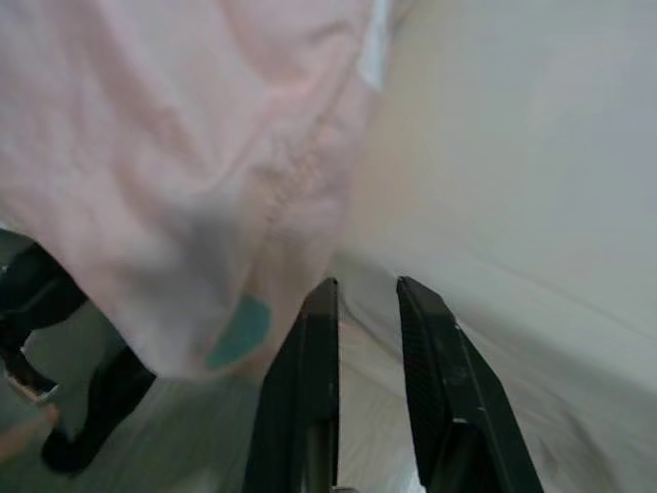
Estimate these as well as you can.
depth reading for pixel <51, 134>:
160 millimetres
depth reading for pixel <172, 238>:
157 millimetres
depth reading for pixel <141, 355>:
162 millimetres
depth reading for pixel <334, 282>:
103 millimetres
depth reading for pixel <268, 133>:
156 millimetres
